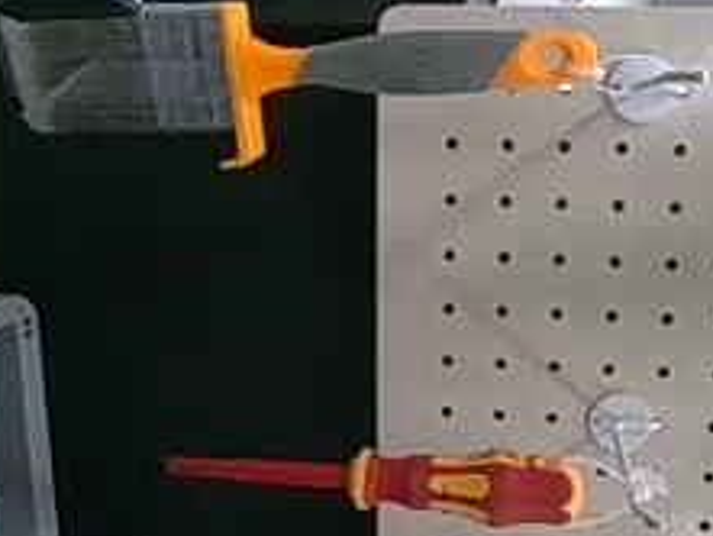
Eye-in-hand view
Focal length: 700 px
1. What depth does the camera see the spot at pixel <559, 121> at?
0.346 meters
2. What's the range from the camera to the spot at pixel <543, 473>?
0.283 meters
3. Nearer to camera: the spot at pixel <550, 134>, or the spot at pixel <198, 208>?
the spot at pixel <550, 134>
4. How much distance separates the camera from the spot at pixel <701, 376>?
0.343 meters
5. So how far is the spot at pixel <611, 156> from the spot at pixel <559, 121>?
0.032 meters
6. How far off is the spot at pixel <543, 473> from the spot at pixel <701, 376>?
0.123 meters
